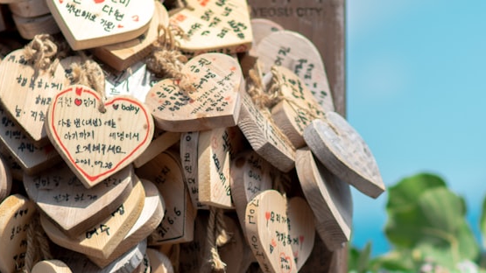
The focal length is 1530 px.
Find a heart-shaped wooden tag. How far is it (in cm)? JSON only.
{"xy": [97, 131], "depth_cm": 110.5}
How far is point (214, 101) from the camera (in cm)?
111.8
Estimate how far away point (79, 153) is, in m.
1.10
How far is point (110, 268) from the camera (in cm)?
111.8
